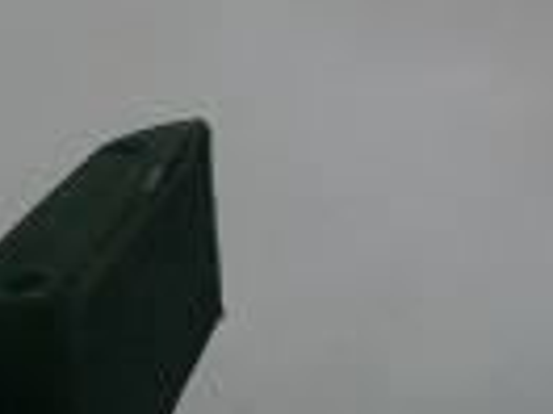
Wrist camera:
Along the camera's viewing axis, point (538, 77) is 23.8 cm out.
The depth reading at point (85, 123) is 24.6 cm.
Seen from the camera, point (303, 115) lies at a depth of 23.8 cm.
